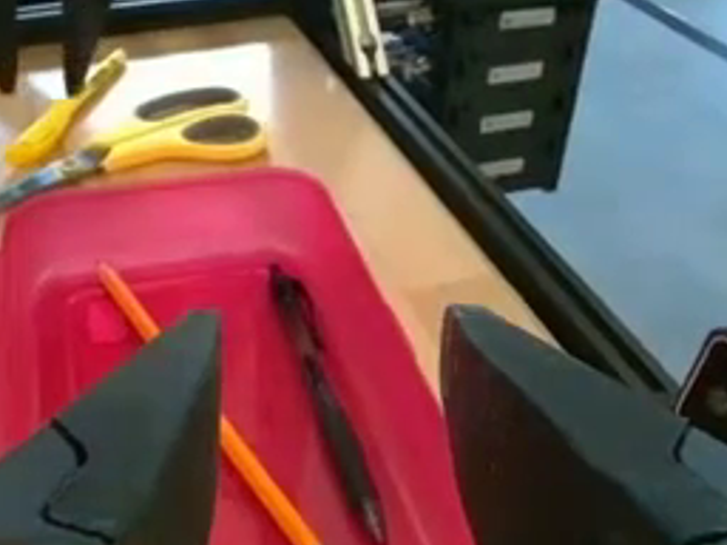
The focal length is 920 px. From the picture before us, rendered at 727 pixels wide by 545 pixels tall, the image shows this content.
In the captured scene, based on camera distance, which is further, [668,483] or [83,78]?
[83,78]

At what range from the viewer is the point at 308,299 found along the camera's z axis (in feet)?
1.264

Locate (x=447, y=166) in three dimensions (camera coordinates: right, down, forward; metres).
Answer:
(0.042, -0.056, 0.490)

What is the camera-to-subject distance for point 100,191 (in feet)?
1.212

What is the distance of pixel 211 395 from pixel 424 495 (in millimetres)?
237

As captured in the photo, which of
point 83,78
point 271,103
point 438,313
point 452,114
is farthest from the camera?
point 452,114

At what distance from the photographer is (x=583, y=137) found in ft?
7.433

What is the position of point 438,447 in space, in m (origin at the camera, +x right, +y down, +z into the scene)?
(0.023, 0.056, 0.313)

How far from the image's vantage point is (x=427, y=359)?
384 millimetres

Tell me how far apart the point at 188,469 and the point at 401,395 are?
253 mm

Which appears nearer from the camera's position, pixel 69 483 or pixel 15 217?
pixel 69 483

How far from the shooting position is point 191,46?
0.591 meters

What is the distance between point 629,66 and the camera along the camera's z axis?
2.614m

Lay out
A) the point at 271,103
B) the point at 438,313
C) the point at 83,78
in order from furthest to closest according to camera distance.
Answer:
the point at 271,103, the point at 83,78, the point at 438,313

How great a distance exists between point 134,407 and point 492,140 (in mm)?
710

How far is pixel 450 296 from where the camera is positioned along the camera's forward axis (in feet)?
1.368

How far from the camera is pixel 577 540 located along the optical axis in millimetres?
76

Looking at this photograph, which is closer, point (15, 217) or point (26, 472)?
point (26, 472)

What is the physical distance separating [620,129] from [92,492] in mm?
2374

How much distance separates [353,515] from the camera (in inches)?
12.46

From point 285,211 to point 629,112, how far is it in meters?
2.148

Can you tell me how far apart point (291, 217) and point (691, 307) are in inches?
59.82

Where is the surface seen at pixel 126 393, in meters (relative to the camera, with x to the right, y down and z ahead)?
(-0.021, 0.011, 0.080)
